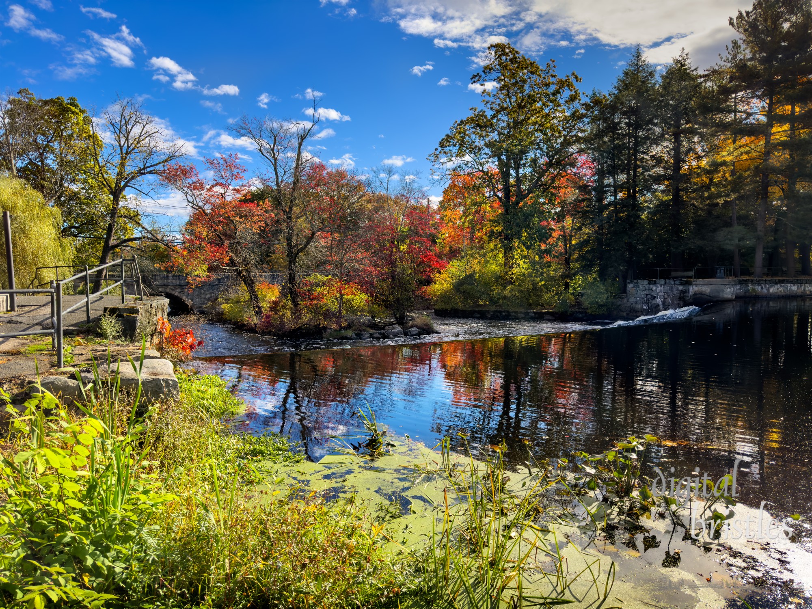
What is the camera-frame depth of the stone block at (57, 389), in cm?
379.9
